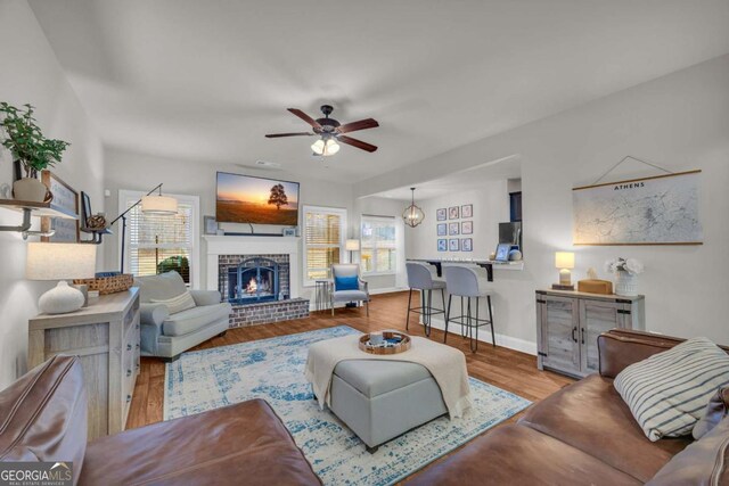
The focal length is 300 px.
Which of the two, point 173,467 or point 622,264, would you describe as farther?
point 622,264

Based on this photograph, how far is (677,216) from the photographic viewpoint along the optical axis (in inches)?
99.1

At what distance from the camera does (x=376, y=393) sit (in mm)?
1826

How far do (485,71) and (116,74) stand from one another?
3027mm

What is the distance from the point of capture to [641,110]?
8.80 feet

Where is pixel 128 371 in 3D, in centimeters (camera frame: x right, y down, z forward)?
(-172, 94, 220)

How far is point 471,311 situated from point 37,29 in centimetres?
478

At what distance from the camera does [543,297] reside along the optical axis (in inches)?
120

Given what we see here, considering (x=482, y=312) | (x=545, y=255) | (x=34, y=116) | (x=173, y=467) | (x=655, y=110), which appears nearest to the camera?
(x=173, y=467)

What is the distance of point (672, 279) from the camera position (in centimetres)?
255

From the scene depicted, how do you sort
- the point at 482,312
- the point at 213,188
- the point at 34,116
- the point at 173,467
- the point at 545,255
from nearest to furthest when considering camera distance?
1. the point at 173,467
2. the point at 34,116
3. the point at 545,255
4. the point at 482,312
5. the point at 213,188

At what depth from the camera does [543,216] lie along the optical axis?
3.36 meters

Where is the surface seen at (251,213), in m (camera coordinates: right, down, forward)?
(-2.00, -0.52, 5.33)

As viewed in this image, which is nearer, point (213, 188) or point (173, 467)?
point (173, 467)

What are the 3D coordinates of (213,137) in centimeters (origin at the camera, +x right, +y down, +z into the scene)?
(-194, -136, 388)

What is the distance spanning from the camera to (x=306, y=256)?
20.0ft

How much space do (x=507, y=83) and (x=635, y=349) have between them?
223 centimetres

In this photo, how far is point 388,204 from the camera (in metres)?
8.08

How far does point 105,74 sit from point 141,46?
0.63 meters

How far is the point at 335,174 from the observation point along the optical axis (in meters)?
5.87

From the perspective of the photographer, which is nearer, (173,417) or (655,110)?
(173,417)

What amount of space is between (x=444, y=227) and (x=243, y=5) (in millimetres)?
6558

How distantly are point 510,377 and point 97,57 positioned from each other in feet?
14.3
